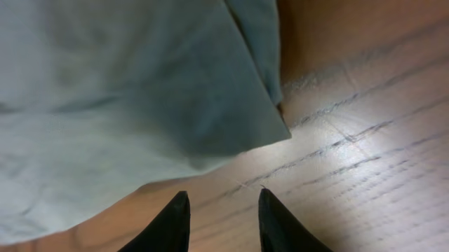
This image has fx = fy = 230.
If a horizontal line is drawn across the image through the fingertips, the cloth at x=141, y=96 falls above it.
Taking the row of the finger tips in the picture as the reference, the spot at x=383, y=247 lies below it.
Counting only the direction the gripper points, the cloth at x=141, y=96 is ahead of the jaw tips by 4.8 centimetres.
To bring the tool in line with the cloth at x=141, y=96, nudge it left.
